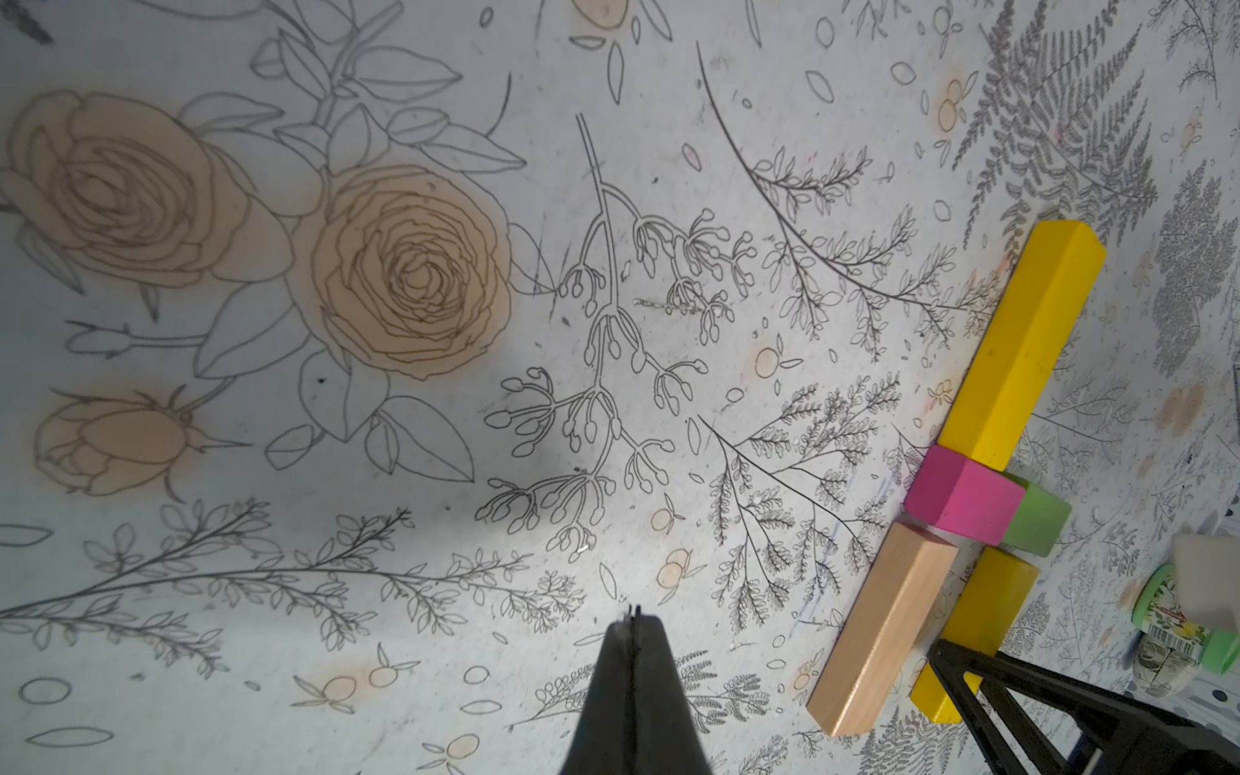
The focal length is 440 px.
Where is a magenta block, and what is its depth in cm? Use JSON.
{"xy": [963, 496], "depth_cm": 18.3}
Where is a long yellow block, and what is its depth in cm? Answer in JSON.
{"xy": [1020, 349], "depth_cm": 17.1}
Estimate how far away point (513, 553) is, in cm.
11.5
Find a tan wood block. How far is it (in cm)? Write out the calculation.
Position in the image: (878, 637)
Edge pixels: (831, 737), (927, 532)
Apparent span = √((927 − 831)² + (737 − 532)²) = 226 px
True span ≈ 9.8 cm
Depth = focal length × true span ÷ apparent span = 440 × 9.8 ÷ 226 = 19.1 cm
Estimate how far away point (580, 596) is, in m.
0.129
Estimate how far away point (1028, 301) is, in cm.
17.2
